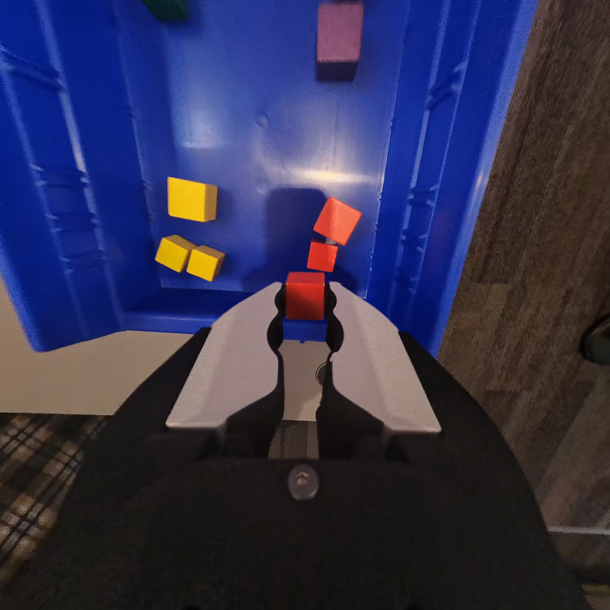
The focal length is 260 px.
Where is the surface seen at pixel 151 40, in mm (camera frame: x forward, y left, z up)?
(166, 100, 171)

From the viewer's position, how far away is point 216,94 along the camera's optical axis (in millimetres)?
175

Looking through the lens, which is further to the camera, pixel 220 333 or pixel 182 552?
pixel 220 333

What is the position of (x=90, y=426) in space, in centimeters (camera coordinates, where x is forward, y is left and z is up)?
(39.6, 33.2, -18.8)

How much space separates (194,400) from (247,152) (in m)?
0.182

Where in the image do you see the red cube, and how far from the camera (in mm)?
(304,295), 128 mm

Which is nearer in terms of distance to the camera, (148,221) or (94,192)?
(94,192)

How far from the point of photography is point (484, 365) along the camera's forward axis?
111.0 cm

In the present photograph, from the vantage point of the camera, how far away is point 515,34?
3.35 inches

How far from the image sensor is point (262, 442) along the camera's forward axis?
212 millimetres

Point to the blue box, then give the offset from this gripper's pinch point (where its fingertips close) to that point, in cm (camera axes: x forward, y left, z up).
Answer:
(416,158), offset (0.0, -6.2, 7.3)

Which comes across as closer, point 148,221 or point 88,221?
point 88,221

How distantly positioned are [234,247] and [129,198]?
0.261 feet

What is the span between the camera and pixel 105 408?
0.288 metres

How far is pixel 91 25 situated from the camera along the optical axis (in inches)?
5.79

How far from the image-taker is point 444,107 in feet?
0.394

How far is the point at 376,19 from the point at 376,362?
0.690 feet

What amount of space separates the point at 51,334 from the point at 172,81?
0.178 meters

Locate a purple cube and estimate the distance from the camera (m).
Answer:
(338, 34), 0.142 m

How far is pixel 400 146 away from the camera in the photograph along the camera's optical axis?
0.164 m
